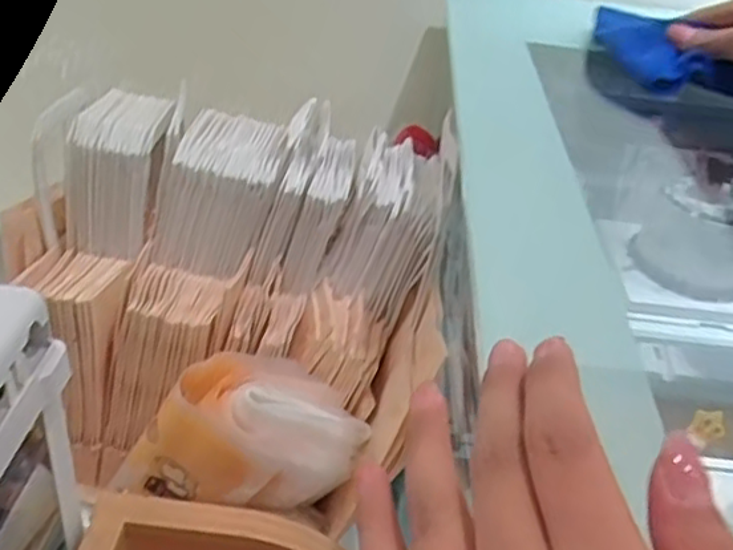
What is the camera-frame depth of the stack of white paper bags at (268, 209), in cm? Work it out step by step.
Opposite edges: (156, 214), (445, 214)
Physical size across the view: about 20.7 cm
Size in the image = 445 - 156 = 289 px
Focal length: about 780 px
Distance = focal length * physical size / size in the image = 780 * 20.7 / 289 = 55.9 cm
